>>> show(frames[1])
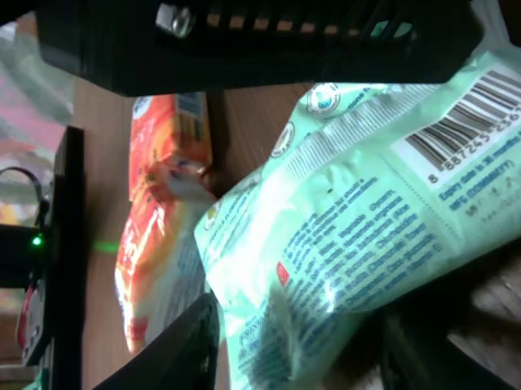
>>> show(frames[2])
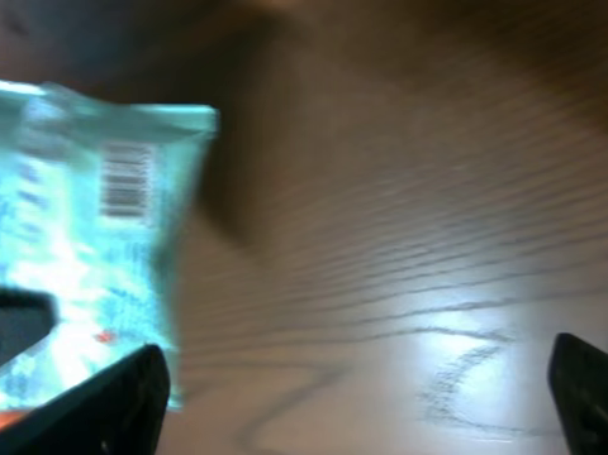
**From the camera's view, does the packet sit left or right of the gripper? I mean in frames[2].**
left

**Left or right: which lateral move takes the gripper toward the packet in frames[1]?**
right

